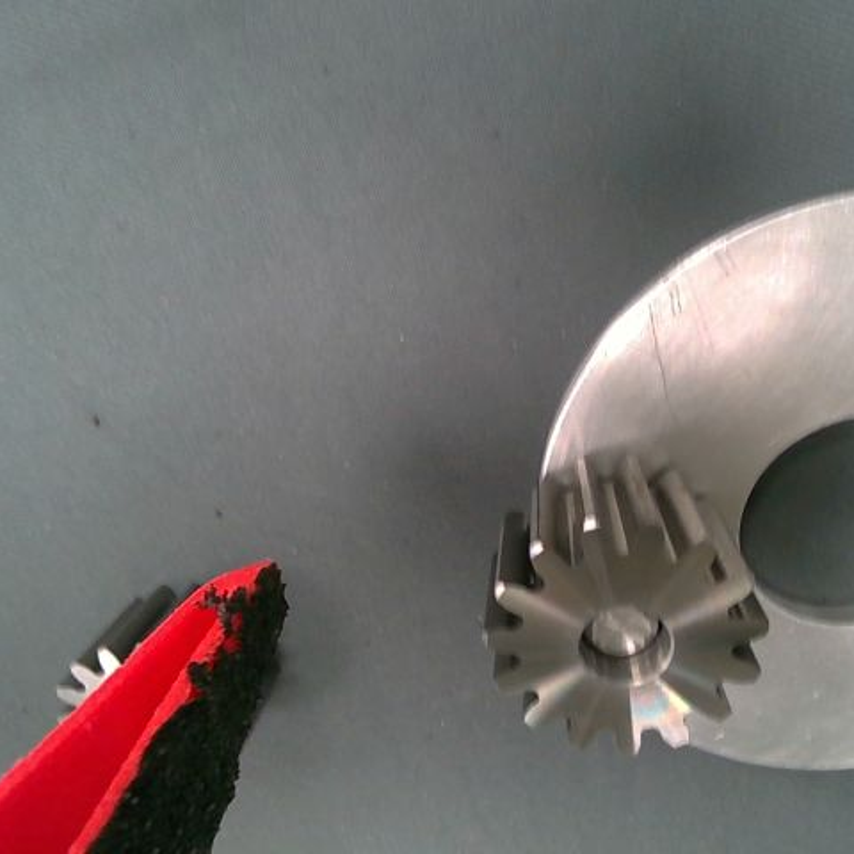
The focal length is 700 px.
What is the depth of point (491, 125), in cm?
12.8
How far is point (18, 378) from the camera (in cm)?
14.7
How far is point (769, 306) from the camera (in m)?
0.131
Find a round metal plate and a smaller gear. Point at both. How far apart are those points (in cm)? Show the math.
Round metal plate: pixel (765, 338), depth ≈ 13.3 cm
Smaller gear: pixel (623, 609), depth ≈ 12.3 cm
Difference across the image ≈ 5.7 cm
Depth difference = 13.3 − 12.3 = 1.0 cm
Total distance = √(difference across the image² + depth difference²) = √(5.7² + 1.0²) = 5.8 cm
